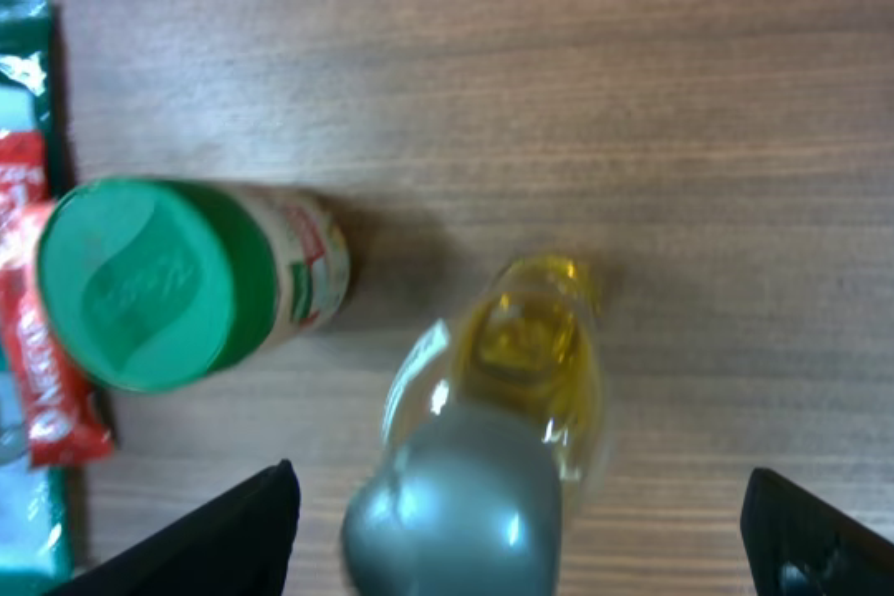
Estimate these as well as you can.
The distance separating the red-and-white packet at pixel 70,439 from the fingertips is 10.5 in.
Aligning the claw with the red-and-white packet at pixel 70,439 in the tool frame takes 8.4 in left and 3.8 in down.
